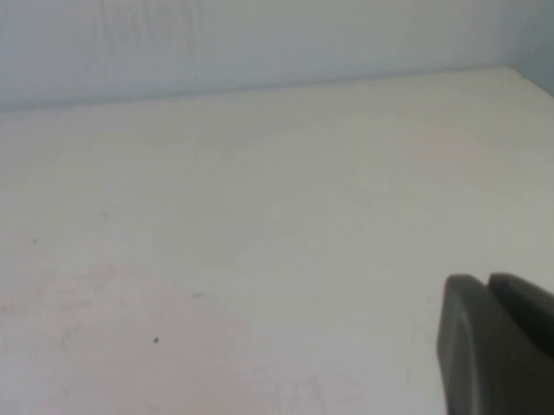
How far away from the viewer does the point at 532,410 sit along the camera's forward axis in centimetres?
7.1

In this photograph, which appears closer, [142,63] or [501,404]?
[501,404]

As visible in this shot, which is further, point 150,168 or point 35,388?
point 150,168

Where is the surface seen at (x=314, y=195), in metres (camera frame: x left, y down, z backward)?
(-0.038, -0.013, -0.563)

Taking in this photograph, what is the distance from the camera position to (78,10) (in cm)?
66.3

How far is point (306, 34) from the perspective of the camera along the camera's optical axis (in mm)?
727

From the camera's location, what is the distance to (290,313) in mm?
420

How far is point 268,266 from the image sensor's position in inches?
18.44

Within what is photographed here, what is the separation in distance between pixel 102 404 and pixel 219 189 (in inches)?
10.68

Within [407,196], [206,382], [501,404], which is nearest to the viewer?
[501,404]

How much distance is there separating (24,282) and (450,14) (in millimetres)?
612

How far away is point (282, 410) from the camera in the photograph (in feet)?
1.133

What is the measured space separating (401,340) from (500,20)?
1.820ft

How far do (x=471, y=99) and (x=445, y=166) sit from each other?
7.93 inches

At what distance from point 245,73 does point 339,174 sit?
23.5cm

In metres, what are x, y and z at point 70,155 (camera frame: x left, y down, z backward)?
(0.250, -0.063, -0.670)

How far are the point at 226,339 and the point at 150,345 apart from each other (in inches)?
2.18

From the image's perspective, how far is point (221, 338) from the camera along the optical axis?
1.319 ft

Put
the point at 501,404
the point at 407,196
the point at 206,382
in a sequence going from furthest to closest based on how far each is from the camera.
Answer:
the point at 407,196 → the point at 206,382 → the point at 501,404

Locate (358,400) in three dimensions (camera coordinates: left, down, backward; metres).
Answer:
(-0.052, 0.122, -0.348)

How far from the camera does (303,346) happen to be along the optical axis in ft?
1.279

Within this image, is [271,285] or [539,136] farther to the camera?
[539,136]

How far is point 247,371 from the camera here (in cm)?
37.4
